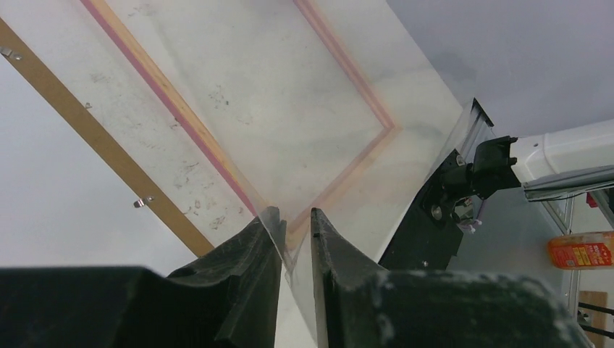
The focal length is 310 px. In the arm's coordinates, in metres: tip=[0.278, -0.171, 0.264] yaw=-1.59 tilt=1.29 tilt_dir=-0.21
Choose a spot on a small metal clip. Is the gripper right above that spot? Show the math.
Small metal clip: pixel (143, 202)
Where the gripper would land: (182, 256)
Error right in the picture ~ -0.049 m
Error up in the picture ~ 0.055 m
Picture right, in the arm's axes = (cos(yaw), sin(yaw)) = (cos(-1.59), sin(-1.59)) = (-0.019, -1.000)
Picture up, in the arm's axes = (-sin(yaw), cos(yaw)) = (1.000, -0.019)
Move = error right * picture right + error up * picture up = -0.049 * (-0.019, -1.000) + 0.055 * (1.000, -0.019) = (0.056, 0.048) m
Target = tip + move = (0.278, -0.171) + (0.056, 0.048) = (0.334, -0.123) m
Distance to move = sqrt(0.056**2 + 0.048**2) = 0.074 m
Lined up (within 0.02 m)? 0.074 >= 0.02, so no
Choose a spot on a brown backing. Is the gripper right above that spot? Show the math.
Brown backing: pixel (30, 67)
Where the gripper would land: (182, 256)
Error right in the picture ~ -0.178 m
Error up in the picture ~ 0.182 m
Picture right, in the arm's axes = (cos(yaw), sin(yaw)) = (cos(-1.59), sin(-1.59)) = (-0.019, -1.000)
Picture up, in the arm's axes = (-sin(yaw), cos(yaw)) = (1.000, -0.019)
Move = error right * picture right + error up * picture up = -0.178 * (-0.019, -1.000) + 0.182 * (1.000, -0.019) = (0.185, 0.175) m
Target = tip + move = (0.278, -0.171) + (0.185, 0.175) = (0.463, 0.004) m
Distance to move = sqrt(0.185**2 + 0.175**2) = 0.255 m
Lined up (within 0.02 m)? 0.255 >= 0.02, so no
